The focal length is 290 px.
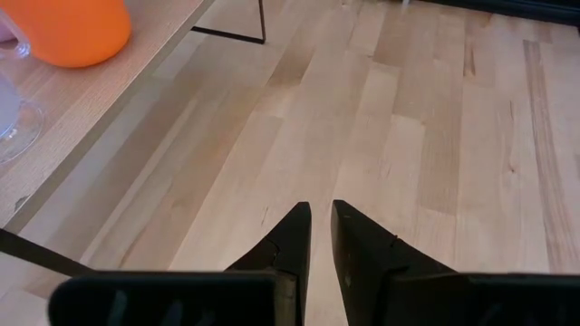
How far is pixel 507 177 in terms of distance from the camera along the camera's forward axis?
0.357m

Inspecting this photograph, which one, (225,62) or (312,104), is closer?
(312,104)

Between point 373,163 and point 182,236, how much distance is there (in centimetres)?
24.1

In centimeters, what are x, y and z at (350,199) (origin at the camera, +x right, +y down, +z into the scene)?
(6.7, 3.9, 34.3)

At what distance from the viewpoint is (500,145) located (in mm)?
383

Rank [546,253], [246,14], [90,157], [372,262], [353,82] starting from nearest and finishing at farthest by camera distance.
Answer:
[372,262]
[546,253]
[90,157]
[353,82]
[246,14]

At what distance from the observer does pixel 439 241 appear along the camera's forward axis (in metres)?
0.317

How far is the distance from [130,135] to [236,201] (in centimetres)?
17.9

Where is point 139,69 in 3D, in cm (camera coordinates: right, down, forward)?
(-12.8, -8.1, 24.4)

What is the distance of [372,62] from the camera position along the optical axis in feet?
1.529

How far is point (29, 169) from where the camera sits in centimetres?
19.3

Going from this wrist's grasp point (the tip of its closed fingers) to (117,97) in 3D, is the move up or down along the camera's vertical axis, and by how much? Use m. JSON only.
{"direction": "up", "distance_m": 0.073}

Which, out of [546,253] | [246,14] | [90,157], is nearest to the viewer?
[546,253]

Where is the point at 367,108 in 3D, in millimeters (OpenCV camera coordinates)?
(106, -82, 416)

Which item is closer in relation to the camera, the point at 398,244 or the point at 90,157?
the point at 398,244

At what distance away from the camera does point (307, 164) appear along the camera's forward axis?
0.367 metres

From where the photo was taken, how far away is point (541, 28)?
51.2cm

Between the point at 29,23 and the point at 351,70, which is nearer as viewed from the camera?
the point at 29,23

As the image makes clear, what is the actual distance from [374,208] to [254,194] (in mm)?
141

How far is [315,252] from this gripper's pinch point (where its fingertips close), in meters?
0.215

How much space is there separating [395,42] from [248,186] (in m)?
0.354

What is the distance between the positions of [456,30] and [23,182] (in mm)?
615

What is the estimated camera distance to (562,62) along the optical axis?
1.536 ft

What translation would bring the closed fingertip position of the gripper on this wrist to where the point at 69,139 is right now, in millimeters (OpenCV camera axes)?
(-169, -38, 97)

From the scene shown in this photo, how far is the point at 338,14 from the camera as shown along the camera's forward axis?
0.531 m

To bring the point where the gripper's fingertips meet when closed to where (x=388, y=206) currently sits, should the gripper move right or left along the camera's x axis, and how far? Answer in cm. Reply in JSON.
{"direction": "right", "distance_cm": 10.0}
